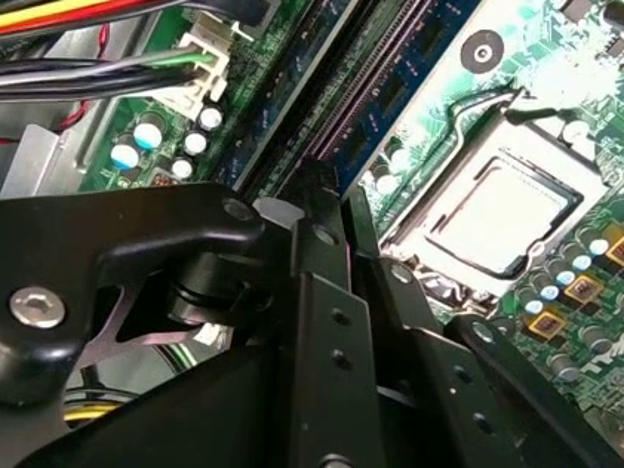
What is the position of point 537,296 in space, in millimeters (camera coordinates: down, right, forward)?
(22, 78, 207)

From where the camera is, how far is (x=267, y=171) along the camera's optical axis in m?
0.17

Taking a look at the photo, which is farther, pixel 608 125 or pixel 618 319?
pixel 618 319

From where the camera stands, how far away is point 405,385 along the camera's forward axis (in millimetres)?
99

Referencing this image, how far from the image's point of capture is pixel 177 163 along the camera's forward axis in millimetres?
164

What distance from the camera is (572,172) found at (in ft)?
0.60

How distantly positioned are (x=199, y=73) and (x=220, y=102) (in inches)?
0.88

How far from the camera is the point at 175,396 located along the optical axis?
74 millimetres

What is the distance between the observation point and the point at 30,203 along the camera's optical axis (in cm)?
8.6

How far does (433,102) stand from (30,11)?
10.9cm

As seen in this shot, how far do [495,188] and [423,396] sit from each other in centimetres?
10.6

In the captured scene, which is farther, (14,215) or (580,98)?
(580,98)

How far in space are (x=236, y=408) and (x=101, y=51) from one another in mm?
114

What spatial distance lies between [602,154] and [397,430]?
0.13 meters

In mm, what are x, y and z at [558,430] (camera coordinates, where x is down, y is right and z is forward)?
(34, 42, 103)

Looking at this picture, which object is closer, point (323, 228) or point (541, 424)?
point (541, 424)

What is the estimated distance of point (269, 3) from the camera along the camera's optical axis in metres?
0.13

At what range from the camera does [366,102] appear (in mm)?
159

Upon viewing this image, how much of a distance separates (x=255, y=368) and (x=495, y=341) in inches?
2.32

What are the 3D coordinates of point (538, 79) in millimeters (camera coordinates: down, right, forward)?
(-44, 64, 168)

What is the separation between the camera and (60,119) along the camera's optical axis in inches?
6.93

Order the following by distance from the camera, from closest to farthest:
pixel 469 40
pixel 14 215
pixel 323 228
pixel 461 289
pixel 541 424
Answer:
pixel 14 215 < pixel 541 424 < pixel 323 228 < pixel 469 40 < pixel 461 289

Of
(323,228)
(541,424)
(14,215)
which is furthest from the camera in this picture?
(323,228)
